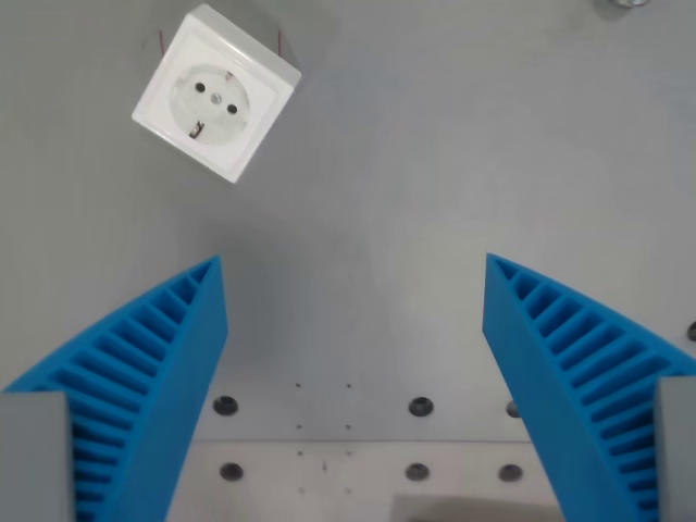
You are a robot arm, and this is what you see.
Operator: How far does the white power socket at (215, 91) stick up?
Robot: 5.1 centimeters
